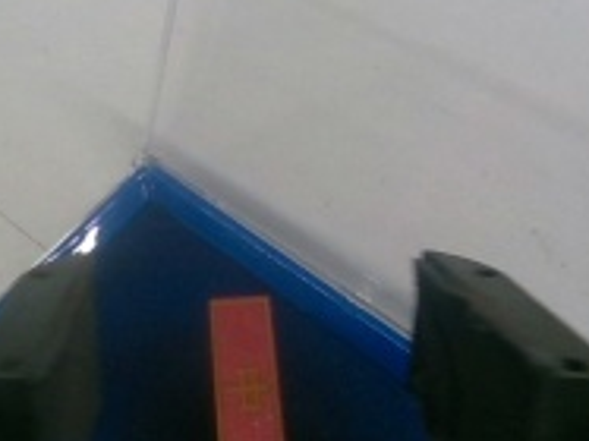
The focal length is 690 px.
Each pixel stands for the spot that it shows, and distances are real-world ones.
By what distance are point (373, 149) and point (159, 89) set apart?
0.07 metres

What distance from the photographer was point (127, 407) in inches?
5.77

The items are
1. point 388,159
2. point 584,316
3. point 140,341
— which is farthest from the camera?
point 388,159

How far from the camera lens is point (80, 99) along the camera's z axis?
0.696 feet

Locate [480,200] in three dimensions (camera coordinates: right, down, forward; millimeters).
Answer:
(50, -5, 200)

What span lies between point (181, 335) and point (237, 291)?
0.057ft

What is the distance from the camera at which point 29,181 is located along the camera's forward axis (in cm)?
19.5

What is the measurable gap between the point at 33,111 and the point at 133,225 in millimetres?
66

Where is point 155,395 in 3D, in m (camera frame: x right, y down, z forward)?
(-0.031, 0.039, 0.149)

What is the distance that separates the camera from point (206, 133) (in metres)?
0.21

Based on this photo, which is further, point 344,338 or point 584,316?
point 584,316

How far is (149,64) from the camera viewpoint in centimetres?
22.1

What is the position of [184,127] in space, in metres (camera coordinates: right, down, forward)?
(-0.034, -0.028, 0.208)

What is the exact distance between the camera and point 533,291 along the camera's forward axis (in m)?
0.19

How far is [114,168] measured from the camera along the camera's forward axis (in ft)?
0.65

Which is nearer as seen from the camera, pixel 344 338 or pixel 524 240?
pixel 344 338

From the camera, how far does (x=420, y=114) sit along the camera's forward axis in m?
0.21

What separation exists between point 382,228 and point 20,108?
11.8 centimetres

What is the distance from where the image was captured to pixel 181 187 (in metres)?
0.17

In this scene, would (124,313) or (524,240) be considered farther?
(524,240)

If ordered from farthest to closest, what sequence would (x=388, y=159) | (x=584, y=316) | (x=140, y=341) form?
1. (x=388, y=159)
2. (x=584, y=316)
3. (x=140, y=341)

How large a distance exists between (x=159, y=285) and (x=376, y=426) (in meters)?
0.06

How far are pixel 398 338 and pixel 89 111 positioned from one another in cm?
11.8
